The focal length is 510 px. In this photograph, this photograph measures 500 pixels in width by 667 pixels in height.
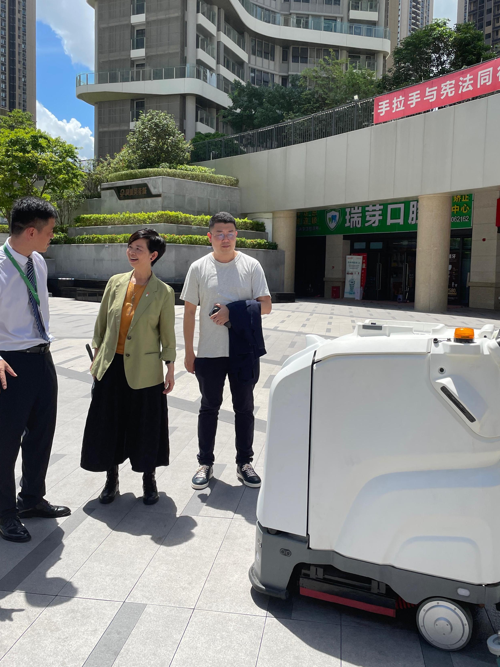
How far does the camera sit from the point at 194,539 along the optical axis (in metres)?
2.80

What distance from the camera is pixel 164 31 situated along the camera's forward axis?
32752mm

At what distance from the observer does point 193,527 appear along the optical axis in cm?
293

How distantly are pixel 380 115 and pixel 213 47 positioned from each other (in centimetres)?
2319

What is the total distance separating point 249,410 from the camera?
11.5ft

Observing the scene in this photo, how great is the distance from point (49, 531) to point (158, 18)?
37.3 m

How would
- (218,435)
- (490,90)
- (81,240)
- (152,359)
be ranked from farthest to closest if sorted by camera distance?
(81,240)
(490,90)
(218,435)
(152,359)

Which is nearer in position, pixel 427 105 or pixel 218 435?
pixel 218 435

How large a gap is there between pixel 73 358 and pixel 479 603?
6845 millimetres

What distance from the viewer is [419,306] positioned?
16.8 metres

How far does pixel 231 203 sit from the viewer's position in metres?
21.3

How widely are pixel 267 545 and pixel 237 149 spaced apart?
21.6 metres

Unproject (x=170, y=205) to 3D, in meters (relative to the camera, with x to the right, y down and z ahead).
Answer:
(-3.00, -4.82, 18.91)

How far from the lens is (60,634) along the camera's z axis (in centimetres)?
204

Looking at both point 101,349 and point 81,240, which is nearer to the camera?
point 101,349

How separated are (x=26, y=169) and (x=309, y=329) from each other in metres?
14.0

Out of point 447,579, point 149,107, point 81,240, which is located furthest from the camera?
point 149,107

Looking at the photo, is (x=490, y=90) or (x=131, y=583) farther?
(x=490, y=90)

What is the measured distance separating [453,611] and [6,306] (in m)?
2.46

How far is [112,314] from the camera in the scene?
10.2 ft

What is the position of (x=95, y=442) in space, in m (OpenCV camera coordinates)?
(-0.93, 0.66, 3.10)

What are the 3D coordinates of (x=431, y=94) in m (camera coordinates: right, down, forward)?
(5.45, -7.20, 14.97)

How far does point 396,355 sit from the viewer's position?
1869mm
